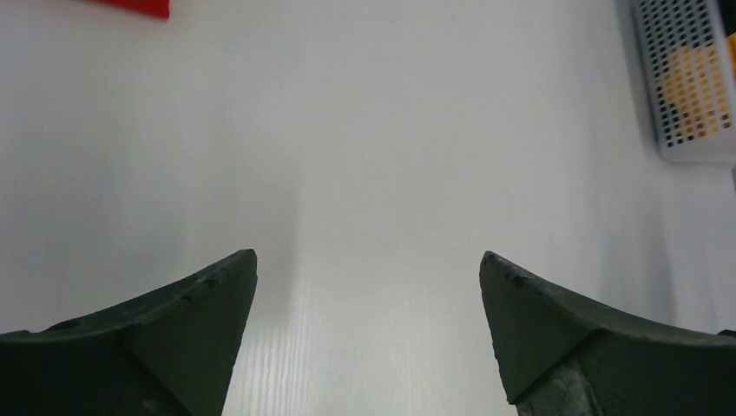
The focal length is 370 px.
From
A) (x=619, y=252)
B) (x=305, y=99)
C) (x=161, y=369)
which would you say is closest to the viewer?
(x=161, y=369)

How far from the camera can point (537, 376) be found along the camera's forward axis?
0.316 feet

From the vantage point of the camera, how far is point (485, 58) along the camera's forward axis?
0.415 meters

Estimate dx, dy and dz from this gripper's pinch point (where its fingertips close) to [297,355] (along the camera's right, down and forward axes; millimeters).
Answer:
(-52, 88, 126)

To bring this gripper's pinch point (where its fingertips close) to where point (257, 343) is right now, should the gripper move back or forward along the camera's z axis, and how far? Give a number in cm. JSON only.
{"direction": "forward", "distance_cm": 11.6}

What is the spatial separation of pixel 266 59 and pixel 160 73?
0.080m

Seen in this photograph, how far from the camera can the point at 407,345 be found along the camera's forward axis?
1.031 feet

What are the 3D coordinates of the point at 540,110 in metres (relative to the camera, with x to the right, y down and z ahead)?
(0.201, -0.120, 0.438)

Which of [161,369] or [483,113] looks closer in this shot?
[161,369]

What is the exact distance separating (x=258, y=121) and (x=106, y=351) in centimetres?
25.0

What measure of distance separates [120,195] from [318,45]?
0.654 ft

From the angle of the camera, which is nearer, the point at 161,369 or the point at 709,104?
the point at 161,369

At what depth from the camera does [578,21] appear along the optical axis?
0.504 meters

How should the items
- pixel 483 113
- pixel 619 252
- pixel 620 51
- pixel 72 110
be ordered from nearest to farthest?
pixel 72 110 → pixel 483 113 → pixel 619 252 → pixel 620 51

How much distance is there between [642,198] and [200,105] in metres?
0.542

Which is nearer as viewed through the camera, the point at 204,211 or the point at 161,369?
the point at 161,369

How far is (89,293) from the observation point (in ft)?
0.752

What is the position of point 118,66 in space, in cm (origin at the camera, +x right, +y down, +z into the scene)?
(-17.6, -10.2, 25.8)

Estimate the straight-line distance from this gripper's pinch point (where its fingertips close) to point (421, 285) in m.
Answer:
0.192

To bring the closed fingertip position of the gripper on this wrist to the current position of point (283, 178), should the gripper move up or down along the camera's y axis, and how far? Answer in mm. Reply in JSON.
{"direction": "up", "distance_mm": 45}

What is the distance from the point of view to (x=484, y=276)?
14.1 cm

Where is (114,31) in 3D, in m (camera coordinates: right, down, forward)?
(-0.181, -0.128, 0.261)

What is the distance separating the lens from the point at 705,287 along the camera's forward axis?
522 mm

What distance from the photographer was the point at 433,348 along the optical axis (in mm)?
324

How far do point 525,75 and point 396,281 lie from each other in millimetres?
298

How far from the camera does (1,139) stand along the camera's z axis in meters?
0.224

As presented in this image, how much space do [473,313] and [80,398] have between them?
12.89 inches
